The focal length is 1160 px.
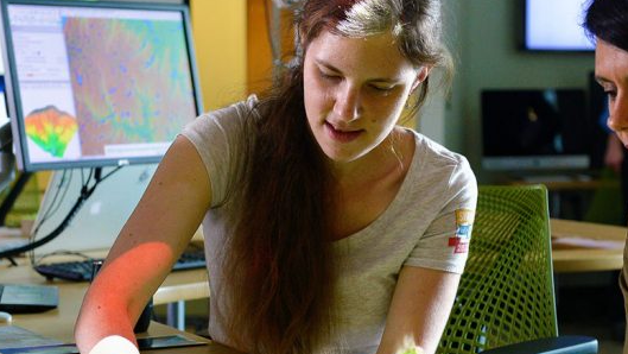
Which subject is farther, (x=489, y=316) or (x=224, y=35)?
(x=224, y=35)

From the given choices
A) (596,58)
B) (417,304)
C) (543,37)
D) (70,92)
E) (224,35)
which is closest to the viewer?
(596,58)

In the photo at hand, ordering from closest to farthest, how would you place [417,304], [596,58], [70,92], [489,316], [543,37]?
[596,58]
[417,304]
[489,316]
[70,92]
[543,37]

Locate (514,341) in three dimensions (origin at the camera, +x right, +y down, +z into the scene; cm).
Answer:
(37, 30, 211)

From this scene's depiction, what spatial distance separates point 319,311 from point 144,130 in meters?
1.04

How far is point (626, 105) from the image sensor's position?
130 cm

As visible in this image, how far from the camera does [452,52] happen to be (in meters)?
1.86

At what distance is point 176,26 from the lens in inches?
108

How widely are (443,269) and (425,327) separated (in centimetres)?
11

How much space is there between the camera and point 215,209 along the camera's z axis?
1797 millimetres

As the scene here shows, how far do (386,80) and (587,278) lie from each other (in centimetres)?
520

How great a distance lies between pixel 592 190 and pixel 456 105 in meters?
0.89

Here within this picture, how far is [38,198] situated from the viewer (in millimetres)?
4494

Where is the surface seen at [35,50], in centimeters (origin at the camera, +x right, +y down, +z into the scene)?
(-59, -27, 246)

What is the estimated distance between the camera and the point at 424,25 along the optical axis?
171 cm

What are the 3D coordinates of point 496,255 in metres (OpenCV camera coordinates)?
(0.34, 0.15, 2.15)

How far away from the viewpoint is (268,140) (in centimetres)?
178

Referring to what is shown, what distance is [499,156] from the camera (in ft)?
20.9

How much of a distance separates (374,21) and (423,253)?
0.36m

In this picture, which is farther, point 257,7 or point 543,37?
point 257,7

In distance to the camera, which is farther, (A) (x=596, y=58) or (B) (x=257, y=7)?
(B) (x=257, y=7)

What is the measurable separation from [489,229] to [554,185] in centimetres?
406

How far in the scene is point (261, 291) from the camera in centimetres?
172
